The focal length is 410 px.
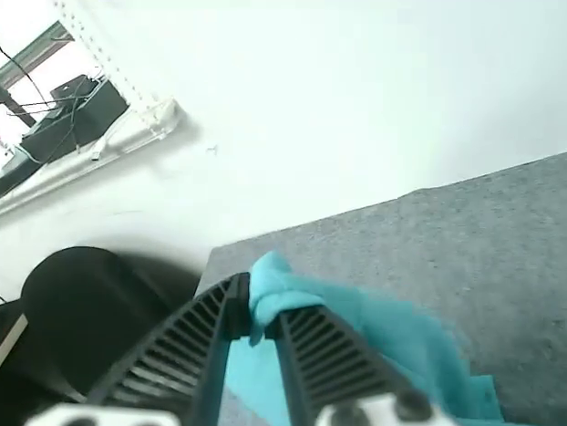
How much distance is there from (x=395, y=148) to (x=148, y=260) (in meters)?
0.53

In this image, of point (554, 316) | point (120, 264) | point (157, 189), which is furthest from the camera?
point (120, 264)

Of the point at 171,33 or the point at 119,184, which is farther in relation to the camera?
the point at 119,184

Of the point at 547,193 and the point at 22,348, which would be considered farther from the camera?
the point at 22,348

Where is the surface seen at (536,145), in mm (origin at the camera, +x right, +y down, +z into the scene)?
(310, -83, 509)

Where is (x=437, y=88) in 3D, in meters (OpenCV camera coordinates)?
(0.178, -0.145, 0.482)

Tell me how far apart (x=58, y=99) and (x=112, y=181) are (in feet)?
0.49

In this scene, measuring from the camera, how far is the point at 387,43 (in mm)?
454

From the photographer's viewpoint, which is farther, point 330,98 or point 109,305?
point 109,305

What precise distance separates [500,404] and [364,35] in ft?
1.27

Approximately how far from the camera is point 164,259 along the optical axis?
31.84 inches

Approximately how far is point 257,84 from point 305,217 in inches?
9.22

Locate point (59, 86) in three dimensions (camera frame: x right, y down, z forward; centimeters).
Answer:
(-37.6, -21.3, 69.0)

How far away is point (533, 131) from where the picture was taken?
0.50 meters

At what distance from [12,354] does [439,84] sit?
1152 mm

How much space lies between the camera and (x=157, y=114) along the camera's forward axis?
0.52m

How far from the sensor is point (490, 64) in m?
0.45

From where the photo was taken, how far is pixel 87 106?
0.59m

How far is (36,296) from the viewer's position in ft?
2.75

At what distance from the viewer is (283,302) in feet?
0.38

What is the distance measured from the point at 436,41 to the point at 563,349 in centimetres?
32.6

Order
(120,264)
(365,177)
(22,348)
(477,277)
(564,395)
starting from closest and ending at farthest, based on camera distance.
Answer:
(564,395) < (477,277) < (365,177) < (120,264) < (22,348)

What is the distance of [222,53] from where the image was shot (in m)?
0.49
